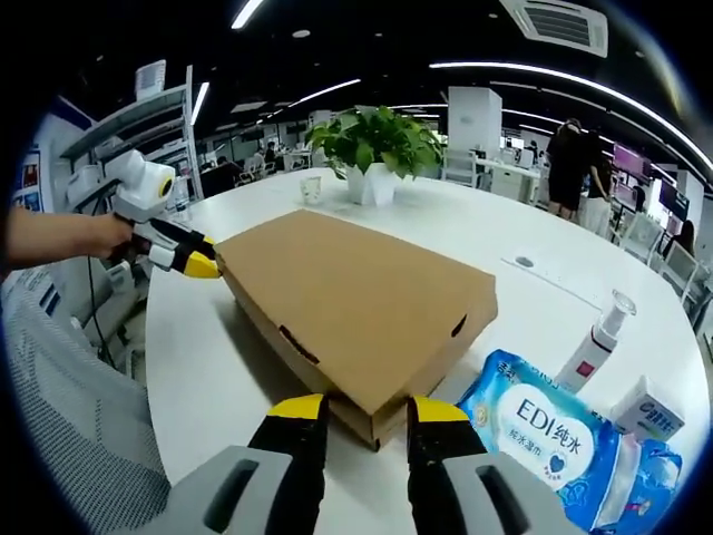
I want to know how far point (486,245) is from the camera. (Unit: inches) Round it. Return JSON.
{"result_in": 17}

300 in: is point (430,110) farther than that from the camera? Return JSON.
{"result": false}

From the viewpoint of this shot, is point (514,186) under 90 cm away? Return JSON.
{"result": false}

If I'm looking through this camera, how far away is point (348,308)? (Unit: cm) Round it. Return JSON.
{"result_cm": 15}

